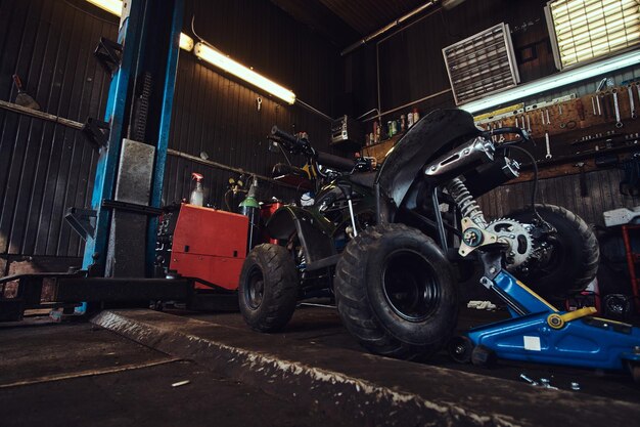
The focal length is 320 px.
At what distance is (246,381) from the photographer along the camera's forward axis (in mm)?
889

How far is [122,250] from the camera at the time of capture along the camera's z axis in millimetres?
2236

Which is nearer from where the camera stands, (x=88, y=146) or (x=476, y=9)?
(x=88, y=146)

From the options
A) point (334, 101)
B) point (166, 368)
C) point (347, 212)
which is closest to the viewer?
point (166, 368)

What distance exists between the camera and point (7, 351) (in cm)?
121

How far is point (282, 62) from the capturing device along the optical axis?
6641 millimetres

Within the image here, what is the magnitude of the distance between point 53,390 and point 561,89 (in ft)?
20.6

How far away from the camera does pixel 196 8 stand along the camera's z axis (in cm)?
525

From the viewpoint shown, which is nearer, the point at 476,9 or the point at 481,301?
the point at 481,301

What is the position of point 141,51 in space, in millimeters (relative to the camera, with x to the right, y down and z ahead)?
(-1492, -1351, 2672)

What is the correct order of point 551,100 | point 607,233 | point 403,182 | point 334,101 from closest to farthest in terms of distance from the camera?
point 403,182 → point 607,233 → point 551,100 → point 334,101

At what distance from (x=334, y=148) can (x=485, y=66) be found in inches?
129

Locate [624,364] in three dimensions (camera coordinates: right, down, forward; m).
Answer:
(0.95, 0.47, 0.99)

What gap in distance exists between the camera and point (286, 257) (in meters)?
1.77

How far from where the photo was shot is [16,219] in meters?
3.45

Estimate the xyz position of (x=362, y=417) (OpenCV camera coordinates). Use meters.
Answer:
(0.08, 0.41, 0.64)

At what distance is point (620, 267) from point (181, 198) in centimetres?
576

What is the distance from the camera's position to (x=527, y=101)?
506cm

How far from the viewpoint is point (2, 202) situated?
340 centimetres

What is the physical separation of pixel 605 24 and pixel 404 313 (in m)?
5.48

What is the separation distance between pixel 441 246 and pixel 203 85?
16.4 ft

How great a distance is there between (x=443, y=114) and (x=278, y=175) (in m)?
4.43

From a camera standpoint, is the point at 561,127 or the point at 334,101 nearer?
the point at 561,127
